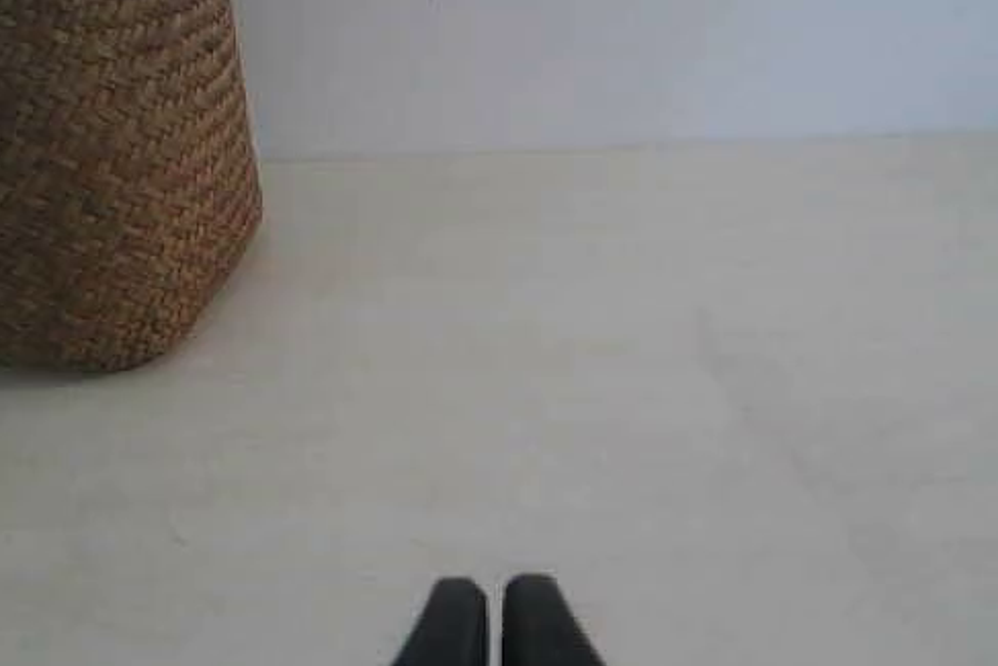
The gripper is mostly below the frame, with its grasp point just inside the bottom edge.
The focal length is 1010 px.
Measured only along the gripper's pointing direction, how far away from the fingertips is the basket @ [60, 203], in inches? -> About 12 in, forward only.
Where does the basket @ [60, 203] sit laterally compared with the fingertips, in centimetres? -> From here, 18 cm left.
